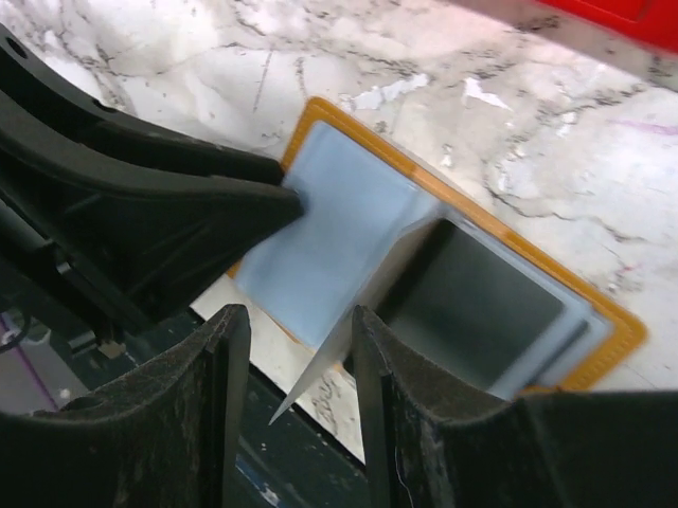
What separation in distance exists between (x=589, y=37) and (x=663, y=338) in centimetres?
10.4

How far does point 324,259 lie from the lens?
0.707 ft

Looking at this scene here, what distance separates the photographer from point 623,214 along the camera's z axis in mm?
160

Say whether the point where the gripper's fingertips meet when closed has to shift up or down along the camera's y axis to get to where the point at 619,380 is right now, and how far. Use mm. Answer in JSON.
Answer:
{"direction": "down", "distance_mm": 26}

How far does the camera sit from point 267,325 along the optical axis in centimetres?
24.6

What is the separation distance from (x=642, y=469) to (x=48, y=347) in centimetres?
41.9

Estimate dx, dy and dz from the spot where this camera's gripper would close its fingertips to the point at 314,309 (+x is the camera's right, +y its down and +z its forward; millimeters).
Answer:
(1, 7, 75)

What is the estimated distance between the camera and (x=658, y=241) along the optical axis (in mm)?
157

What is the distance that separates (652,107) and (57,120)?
0.197 metres

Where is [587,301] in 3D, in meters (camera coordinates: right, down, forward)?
(0.090, 0.017, 0.170)

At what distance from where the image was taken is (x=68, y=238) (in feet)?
0.447

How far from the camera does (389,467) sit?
8.1cm

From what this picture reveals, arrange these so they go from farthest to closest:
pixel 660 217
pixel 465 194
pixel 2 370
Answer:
pixel 2 370 → pixel 465 194 → pixel 660 217

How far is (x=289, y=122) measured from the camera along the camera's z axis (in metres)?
0.213

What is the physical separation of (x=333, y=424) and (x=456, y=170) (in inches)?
5.59

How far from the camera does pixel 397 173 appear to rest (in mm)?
193

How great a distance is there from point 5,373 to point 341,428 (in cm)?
35.1

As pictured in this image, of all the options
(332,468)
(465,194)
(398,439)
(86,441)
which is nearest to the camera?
(86,441)

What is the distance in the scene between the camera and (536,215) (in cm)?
17.2

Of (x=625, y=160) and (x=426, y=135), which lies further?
(x=426, y=135)

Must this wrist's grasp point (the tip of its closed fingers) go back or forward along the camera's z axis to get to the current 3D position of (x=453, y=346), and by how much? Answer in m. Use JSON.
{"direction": "forward", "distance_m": 0.046}

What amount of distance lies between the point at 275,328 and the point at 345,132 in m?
0.108

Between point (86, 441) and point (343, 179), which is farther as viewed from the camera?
point (343, 179)

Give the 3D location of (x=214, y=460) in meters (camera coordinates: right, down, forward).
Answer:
(-0.028, 0.047, 0.102)

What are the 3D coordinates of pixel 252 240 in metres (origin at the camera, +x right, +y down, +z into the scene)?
(-0.037, -0.006, 0.193)

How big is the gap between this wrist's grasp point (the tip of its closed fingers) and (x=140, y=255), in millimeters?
66

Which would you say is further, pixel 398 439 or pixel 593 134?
pixel 593 134
